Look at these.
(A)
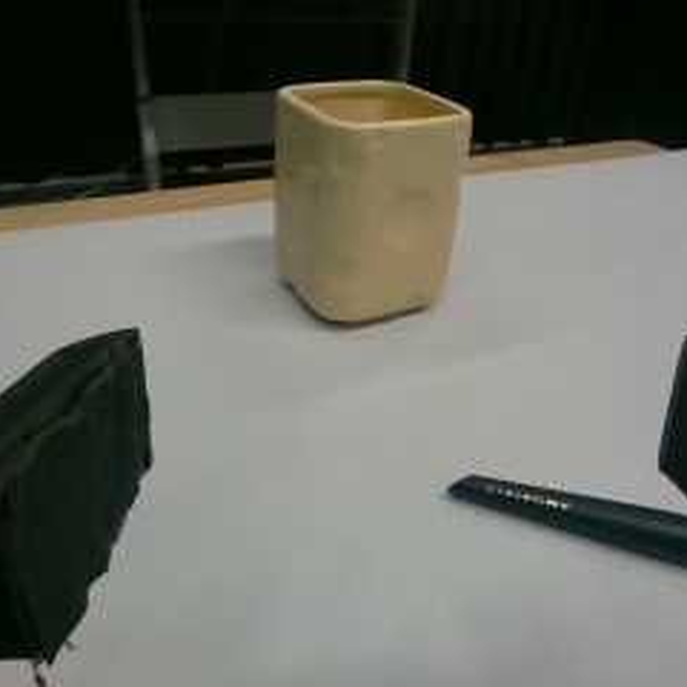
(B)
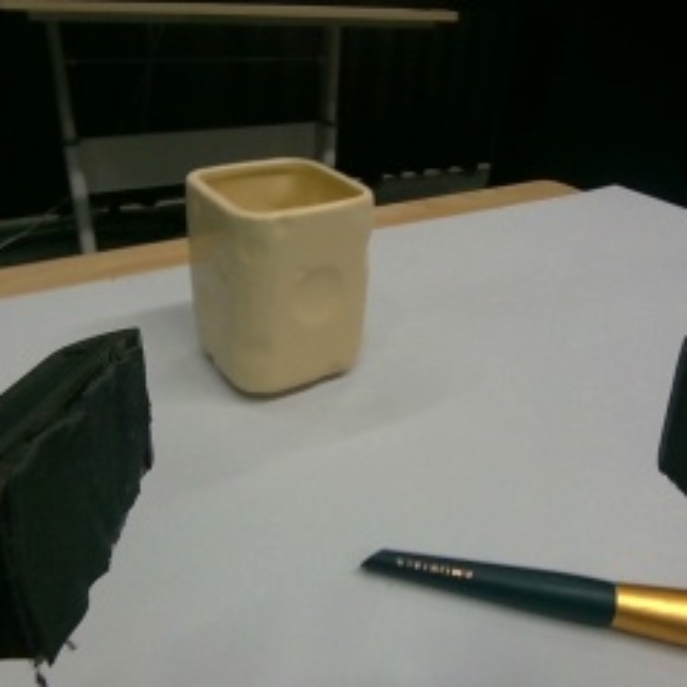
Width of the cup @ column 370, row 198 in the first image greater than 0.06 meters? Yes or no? yes
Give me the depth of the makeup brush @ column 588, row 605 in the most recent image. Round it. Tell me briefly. 0.24 meters, roughly.
